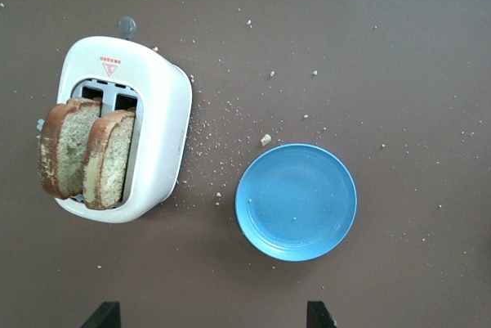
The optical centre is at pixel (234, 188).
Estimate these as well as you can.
**Question:** Where does the slice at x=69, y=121 lie, in cm, relative to the point between the gripper's closed fingertips? Use camera axes x right, y down, z forward.
**Answer:** (-15.6, -13.0, 15.4)

**Question:** Tell me where the white two-slot toaster is, measured from the fingertips: x, y, z in cm, camera axes x right, y down, z forward.
**Answer:** (-12.7, -19.6, 19.2)

